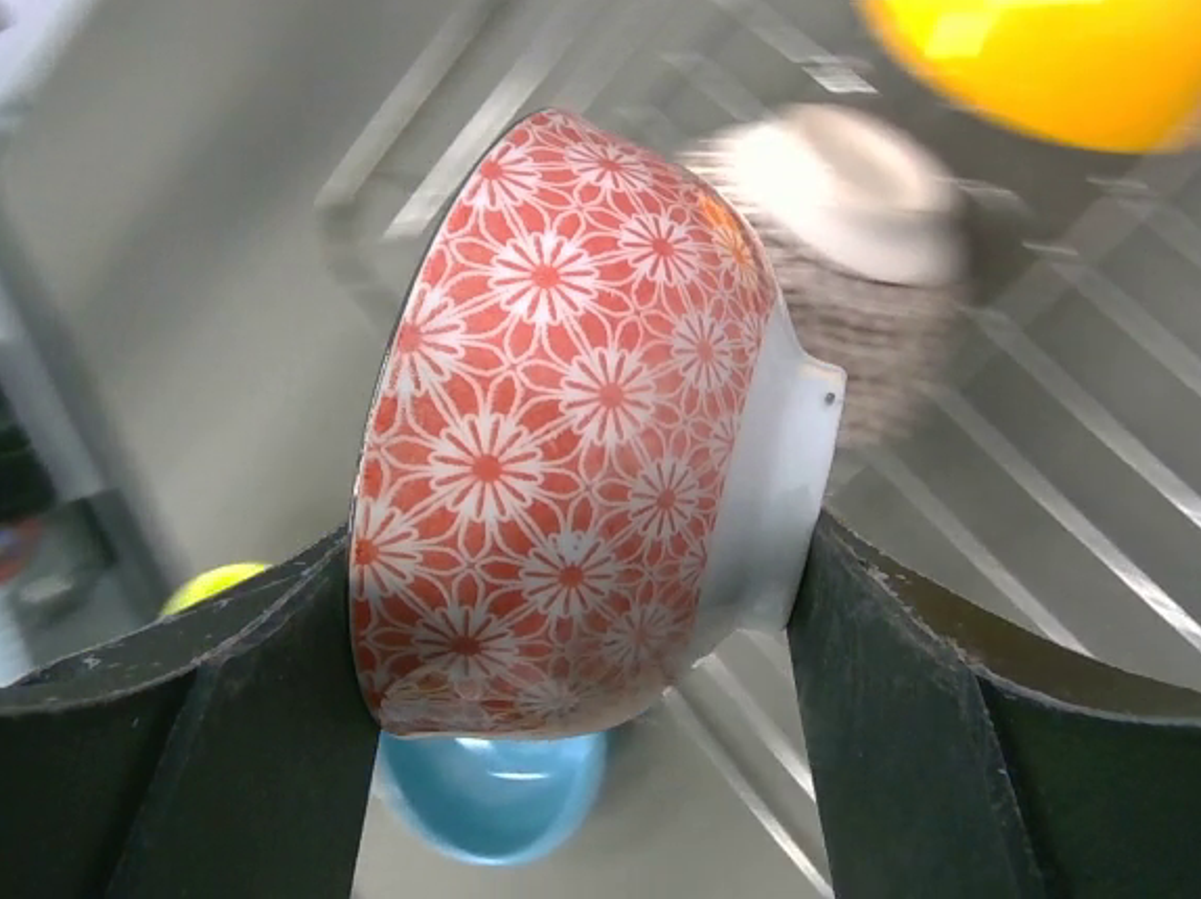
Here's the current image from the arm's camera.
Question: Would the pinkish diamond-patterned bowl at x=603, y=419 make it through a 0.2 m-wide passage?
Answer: Yes.

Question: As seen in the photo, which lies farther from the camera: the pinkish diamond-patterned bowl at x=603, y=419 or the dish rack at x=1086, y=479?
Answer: The dish rack.

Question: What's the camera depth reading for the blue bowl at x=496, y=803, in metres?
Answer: 0.363 m.

